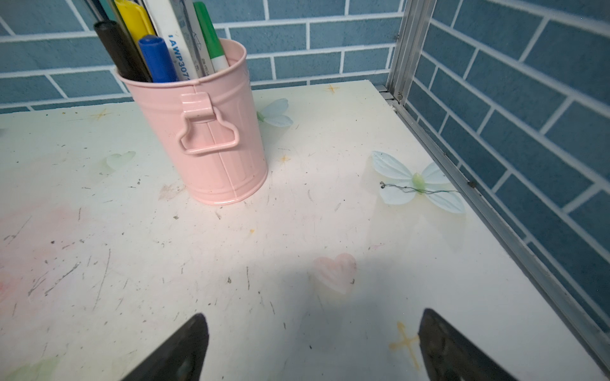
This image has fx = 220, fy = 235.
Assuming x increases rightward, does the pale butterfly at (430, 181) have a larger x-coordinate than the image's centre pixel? yes
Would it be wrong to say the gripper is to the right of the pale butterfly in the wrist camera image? yes
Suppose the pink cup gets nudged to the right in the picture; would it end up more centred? yes
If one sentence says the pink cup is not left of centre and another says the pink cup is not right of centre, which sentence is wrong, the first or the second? the first
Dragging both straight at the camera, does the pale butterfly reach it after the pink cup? yes
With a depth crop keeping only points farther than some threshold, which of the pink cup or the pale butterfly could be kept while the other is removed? the pale butterfly
